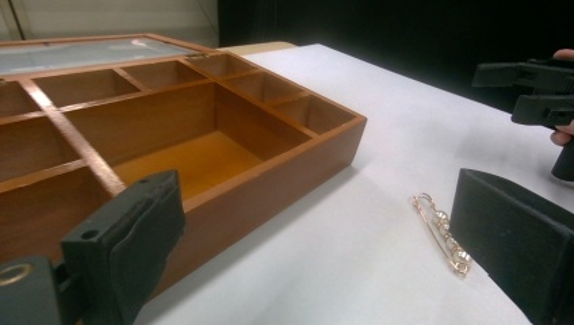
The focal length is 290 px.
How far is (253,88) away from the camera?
1.015ft

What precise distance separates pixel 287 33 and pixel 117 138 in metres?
1.096

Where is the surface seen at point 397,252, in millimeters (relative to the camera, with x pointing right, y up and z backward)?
(78, -63, -206)

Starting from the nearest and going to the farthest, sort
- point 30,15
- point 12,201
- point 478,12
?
point 12,201
point 478,12
point 30,15

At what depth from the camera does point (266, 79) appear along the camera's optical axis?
12.24 inches

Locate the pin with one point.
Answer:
(439,234)

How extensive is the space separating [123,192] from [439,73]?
0.854 m

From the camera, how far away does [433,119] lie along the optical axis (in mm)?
403

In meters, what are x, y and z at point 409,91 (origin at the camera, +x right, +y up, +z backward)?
(0.201, 0.118, -0.483)

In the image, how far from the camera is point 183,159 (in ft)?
0.814

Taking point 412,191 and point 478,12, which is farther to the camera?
point 478,12

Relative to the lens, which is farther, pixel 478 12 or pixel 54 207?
pixel 478 12

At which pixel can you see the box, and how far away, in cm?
(203,136), 28.0 cm

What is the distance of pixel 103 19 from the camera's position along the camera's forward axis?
1241mm

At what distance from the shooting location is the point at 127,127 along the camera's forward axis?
226 mm

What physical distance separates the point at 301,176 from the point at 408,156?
15.8 cm

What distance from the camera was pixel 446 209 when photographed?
25.4 centimetres

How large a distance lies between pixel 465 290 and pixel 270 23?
1.263 metres

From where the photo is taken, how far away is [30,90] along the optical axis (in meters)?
0.207
